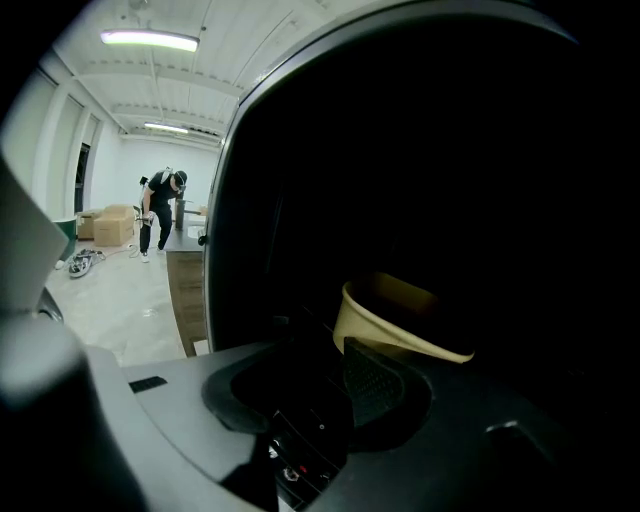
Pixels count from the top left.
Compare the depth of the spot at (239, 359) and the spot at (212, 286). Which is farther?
The spot at (212, 286)
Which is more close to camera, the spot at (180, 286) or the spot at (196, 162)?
The spot at (180, 286)
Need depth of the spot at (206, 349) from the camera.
85.0 cm
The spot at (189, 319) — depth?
62.8 cm
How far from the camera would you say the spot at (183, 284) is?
55.8 cm
